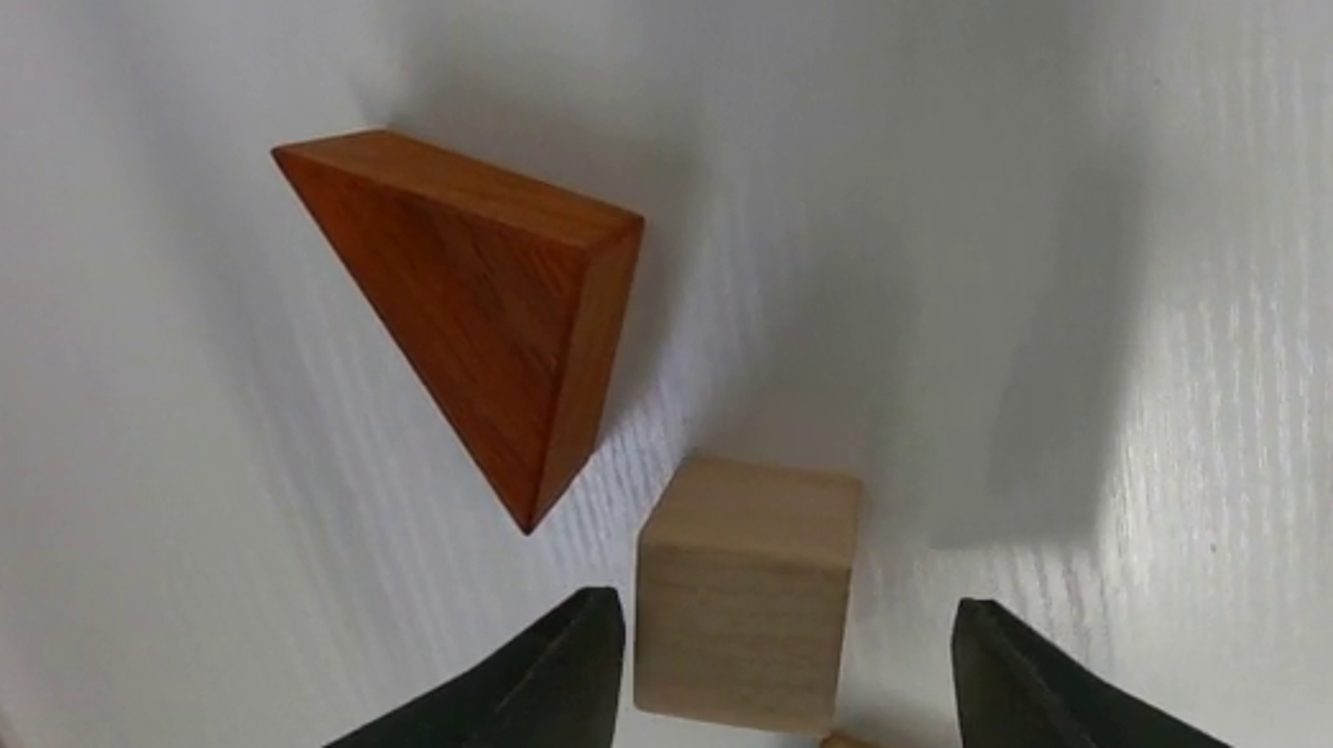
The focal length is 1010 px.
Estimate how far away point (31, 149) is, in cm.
15.6
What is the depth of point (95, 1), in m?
0.145
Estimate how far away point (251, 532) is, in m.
0.179
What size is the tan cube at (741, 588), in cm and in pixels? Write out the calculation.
True size ≈ 3.9 cm
Endpoints: (724, 721), (757, 466)
Size in the image = √((757 - 724)² + (721 - 466)²) = 257 px
